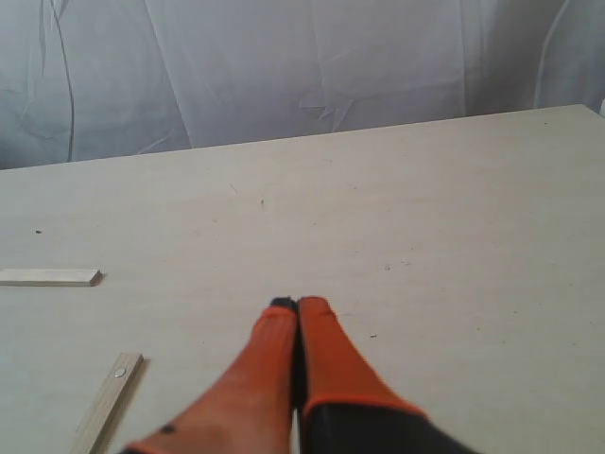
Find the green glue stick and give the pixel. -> not in frame
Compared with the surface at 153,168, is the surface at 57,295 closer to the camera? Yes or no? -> yes
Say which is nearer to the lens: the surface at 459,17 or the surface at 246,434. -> the surface at 246,434
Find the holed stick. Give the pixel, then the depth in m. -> 109,401, 0.35 meters
